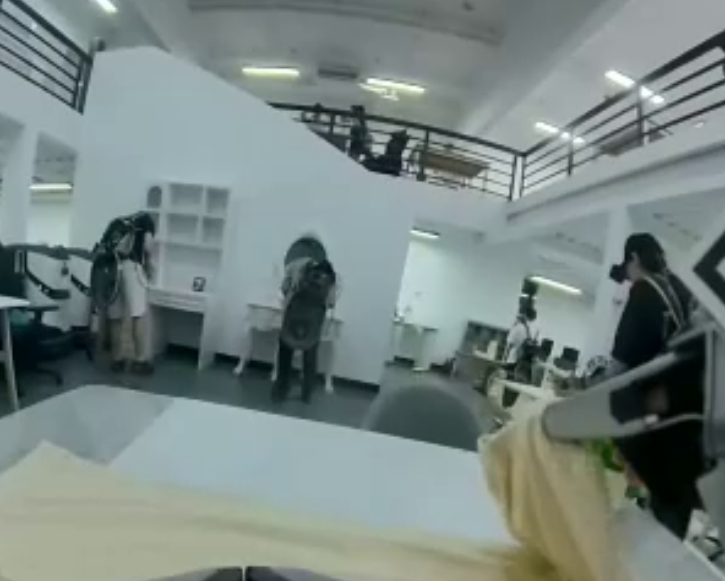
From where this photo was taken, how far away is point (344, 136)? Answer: 6.01 metres
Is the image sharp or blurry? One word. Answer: Blurry
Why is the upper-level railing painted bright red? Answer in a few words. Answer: It isn't red; it's black.
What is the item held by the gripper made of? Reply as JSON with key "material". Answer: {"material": "fabric"}
